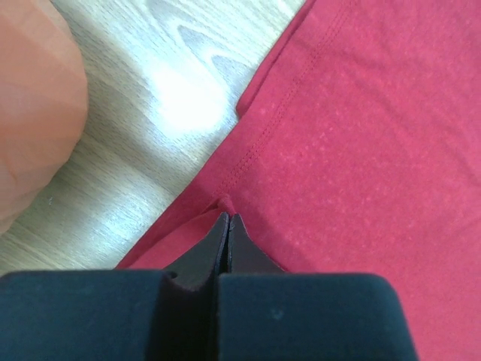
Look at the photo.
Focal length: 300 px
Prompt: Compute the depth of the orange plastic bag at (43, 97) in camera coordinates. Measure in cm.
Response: 12.3 cm

